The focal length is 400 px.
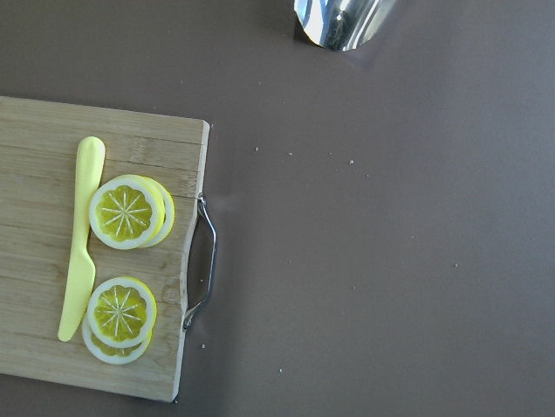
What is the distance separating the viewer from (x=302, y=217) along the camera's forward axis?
1.130ft

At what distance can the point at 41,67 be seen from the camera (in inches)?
14.01

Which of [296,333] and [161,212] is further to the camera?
[296,333]

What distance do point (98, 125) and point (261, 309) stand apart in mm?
207

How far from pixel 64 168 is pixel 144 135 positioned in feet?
0.24

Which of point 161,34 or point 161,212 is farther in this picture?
point 161,34

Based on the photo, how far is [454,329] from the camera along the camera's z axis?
33.9 centimetres

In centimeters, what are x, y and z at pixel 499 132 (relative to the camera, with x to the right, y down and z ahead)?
(18.2, -6.2, 33.1)

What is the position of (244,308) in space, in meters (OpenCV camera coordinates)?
(-0.028, 0.086, 0.350)

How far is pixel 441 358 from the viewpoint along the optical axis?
340 millimetres

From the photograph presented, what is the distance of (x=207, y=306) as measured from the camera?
1.156 feet

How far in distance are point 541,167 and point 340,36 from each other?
0.643ft

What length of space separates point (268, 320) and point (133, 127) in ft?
0.65

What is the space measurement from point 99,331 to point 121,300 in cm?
3.3

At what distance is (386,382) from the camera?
34.4 centimetres

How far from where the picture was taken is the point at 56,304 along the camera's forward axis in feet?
1.13

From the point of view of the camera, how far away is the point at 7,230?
0.34 m

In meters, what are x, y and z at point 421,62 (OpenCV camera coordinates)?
(0.119, -0.121, 0.333)

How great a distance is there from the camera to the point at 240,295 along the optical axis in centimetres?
35.0

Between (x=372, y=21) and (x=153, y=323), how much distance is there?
0.983 ft

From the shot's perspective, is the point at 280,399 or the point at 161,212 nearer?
the point at 161,212
